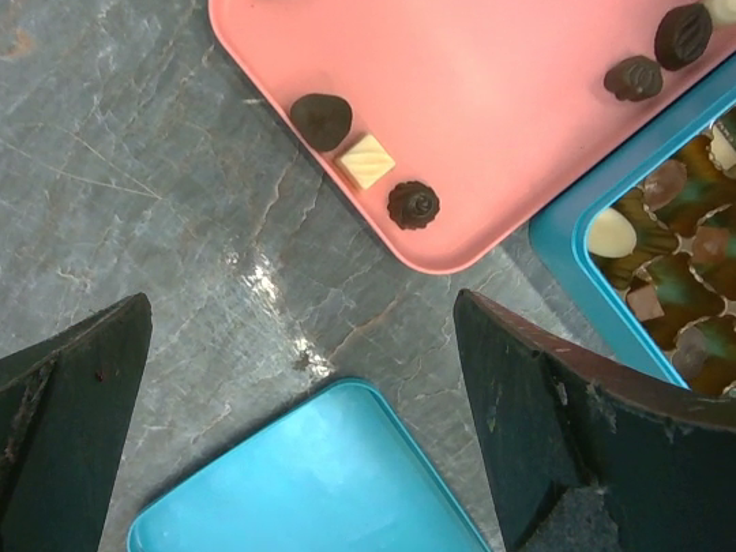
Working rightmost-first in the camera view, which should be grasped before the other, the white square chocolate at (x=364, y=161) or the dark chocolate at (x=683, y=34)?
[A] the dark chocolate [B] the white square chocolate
A
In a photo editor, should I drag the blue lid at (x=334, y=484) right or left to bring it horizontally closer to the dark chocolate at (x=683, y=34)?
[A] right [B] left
A
